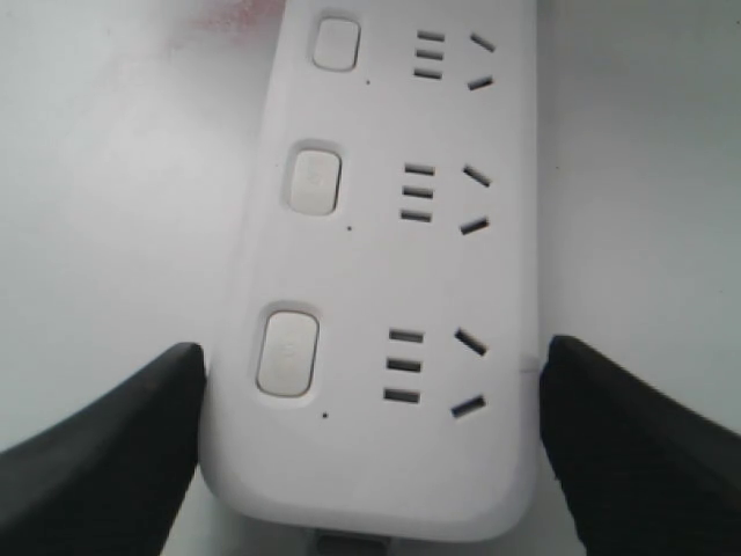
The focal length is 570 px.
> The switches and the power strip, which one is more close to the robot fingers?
the power strip
